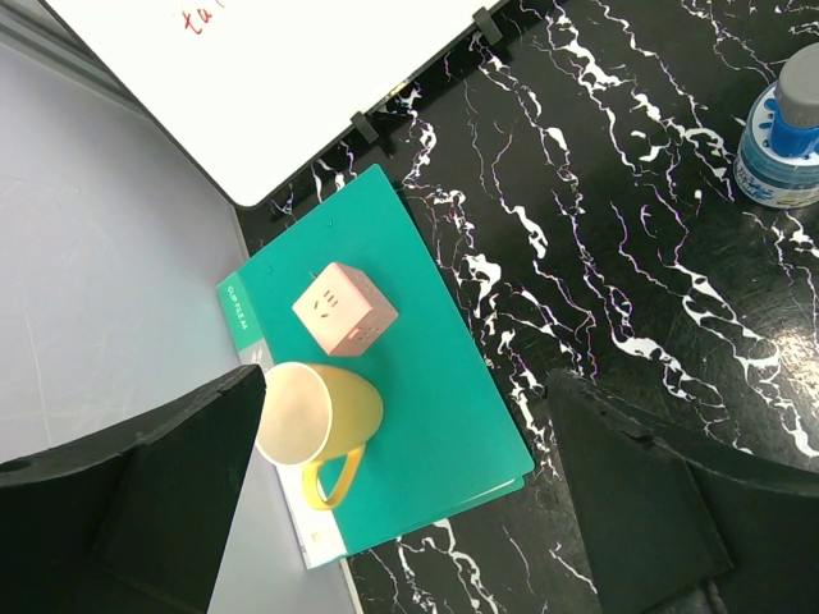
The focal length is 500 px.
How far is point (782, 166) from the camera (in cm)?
29.1
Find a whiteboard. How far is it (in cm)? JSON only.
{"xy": [254, 82], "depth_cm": 48.3}
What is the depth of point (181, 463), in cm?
9.6
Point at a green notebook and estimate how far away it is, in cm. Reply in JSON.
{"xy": [448, 450], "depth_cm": 43.0}
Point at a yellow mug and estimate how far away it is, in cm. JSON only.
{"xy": [323, 412], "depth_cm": 40.8}
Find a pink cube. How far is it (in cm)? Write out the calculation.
Location: (346, 312)
Edge pixels: (314, 281), (373, 341)
Apparent size = √((373 − 314)² + (341 − 281)²) = 84 px
True size ≈ 7.8 cm
Depth = focal length × true size / apparent size = 500 × 7.8 / 84 = 46.4 cm
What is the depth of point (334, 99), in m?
0.488
